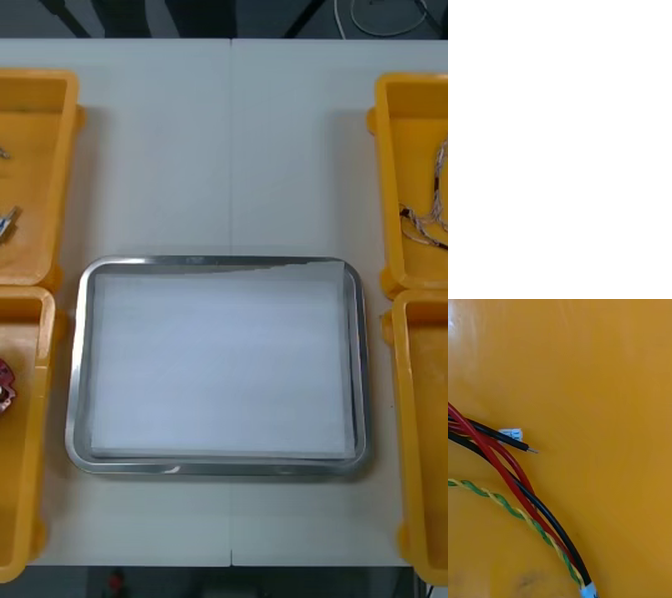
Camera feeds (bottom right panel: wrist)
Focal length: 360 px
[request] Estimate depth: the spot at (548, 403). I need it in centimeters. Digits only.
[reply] 9.5
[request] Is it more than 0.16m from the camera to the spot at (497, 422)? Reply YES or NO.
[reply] NO
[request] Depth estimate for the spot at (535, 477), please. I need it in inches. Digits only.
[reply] 3.9
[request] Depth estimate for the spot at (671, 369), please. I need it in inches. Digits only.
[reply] 3.5
